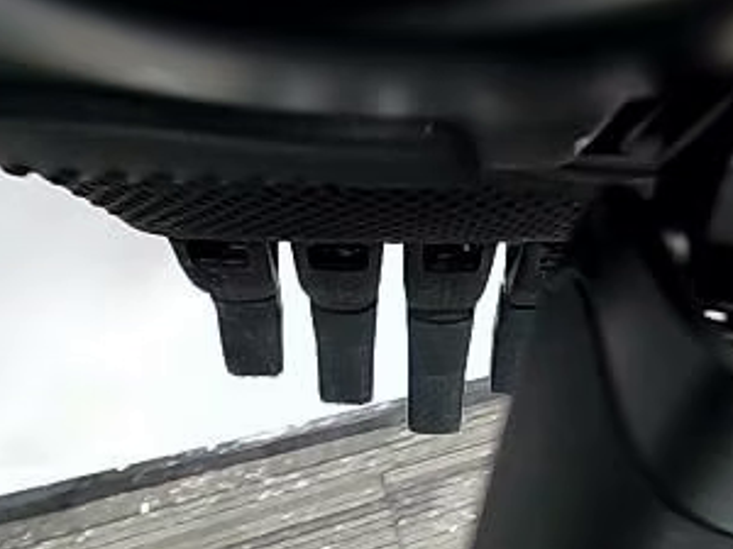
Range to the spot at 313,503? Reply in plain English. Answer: That's 0.569 meters.
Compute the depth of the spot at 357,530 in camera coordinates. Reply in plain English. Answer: Depth: 0.568 meters.
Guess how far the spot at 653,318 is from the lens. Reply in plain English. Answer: Somewhere near 0.044 meters.
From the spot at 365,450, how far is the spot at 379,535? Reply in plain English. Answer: Roughly 0.069 meters.
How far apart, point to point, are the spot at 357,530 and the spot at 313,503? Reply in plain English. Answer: The distance is about 0.041 meters.
